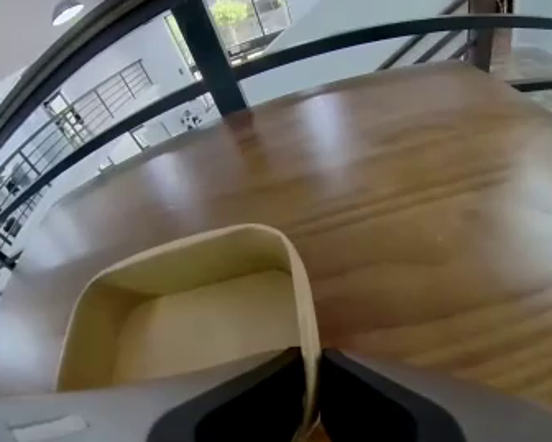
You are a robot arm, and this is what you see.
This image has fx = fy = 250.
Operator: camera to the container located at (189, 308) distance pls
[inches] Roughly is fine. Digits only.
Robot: 7
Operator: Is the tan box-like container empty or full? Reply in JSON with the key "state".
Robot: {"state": "empty"}
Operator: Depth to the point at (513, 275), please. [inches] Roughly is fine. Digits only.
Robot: 5
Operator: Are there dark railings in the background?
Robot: Yes, there are dark railings in the background.
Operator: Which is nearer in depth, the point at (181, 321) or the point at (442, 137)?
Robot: point at (181, 321)
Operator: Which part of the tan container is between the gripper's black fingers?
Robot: The container's side wall is between the gripper's black fingers.
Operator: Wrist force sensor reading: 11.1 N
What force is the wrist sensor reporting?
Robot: The wrist sensor is reporting a force of 11.1 N.
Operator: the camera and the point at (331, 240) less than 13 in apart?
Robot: Yes
